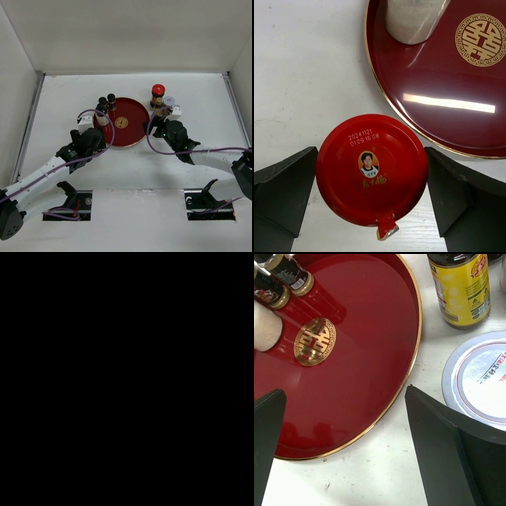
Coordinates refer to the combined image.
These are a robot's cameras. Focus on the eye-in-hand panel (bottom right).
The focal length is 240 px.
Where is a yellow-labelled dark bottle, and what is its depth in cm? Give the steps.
Location: (458, 275)
Edge pixels: (431, 273), (487, 265)
Apparent size = √((487 − 431)² + (273 − 265)²) = 57 px
Real size ≈ 3.9 cm
Distance from the camera = focal length × real size ÷ apparent size = 240 × 3.9 ÷ 57 = 16.4 cm
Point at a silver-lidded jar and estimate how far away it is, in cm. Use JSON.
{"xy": [500, 381], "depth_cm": 12.7}
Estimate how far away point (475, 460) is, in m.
0.064
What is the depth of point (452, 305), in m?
0.198
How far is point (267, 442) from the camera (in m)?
0.118
